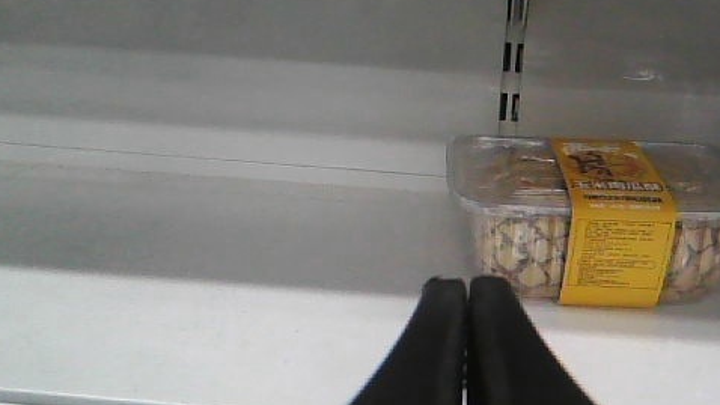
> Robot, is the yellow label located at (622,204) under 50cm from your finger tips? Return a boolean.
true
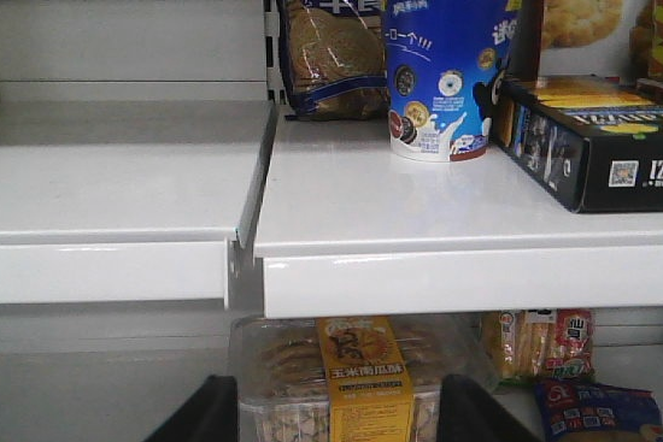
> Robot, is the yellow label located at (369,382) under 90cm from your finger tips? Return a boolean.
true
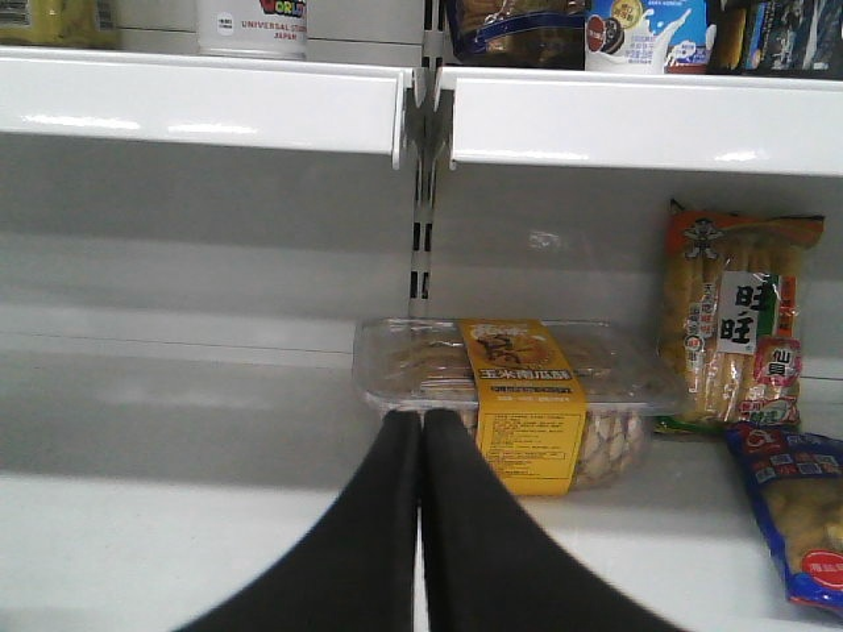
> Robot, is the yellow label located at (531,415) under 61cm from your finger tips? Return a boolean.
true
